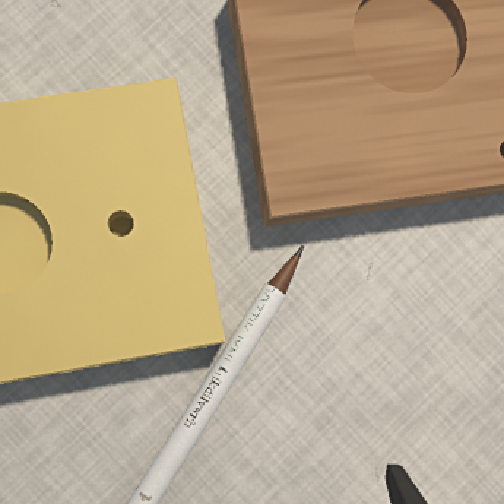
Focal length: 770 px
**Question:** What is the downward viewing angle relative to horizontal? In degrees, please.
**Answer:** 79

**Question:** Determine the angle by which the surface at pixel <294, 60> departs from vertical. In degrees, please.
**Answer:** 90

